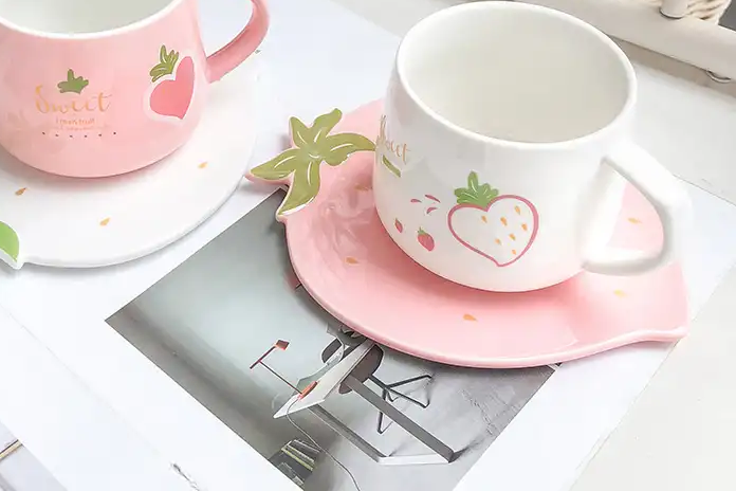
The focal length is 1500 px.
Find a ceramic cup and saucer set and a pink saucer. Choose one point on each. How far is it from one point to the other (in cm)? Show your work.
Ceramic cup and saucer set: at (490, 199), depth ≈ 49.7 cm
Pink saucer: at (463, 312), depth ≈ 52.6 cm
Difference across the image ≈ 4.3 cm
Depth difference = 52.6 - 49.7 = 2.9 cm
Distance = √(difference across the image² + depth difference²) = √(4.3² + 2.9²) = 5.2 cm
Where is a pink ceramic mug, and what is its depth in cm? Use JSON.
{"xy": [97, 46], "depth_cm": 53.3}
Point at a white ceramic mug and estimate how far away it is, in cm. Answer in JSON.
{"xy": [514, 150], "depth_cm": 48.7}
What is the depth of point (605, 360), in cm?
52.1
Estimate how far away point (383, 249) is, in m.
0.548
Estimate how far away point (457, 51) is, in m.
0.561
